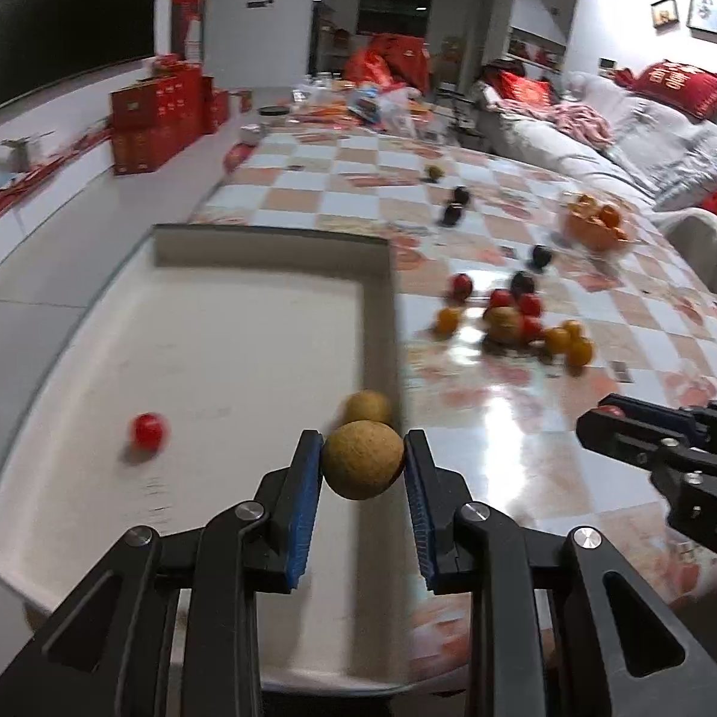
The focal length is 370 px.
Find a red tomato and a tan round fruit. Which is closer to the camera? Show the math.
Red tomato: pixel (147, 427), depth ≈ 16.2 cm
Tan round fruit: pixel (361, 460), depth ≈ 10.4 cm
Compare the depths: 10.4 < 16.2
Closer to the camera: tan round fruit
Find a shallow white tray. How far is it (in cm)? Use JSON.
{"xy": [244, 335], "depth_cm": 24.0}
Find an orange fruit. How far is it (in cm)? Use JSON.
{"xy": [582, 348], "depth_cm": 25.5}
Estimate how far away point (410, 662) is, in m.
0.12
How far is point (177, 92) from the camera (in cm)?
167.8
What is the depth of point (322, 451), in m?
0.11
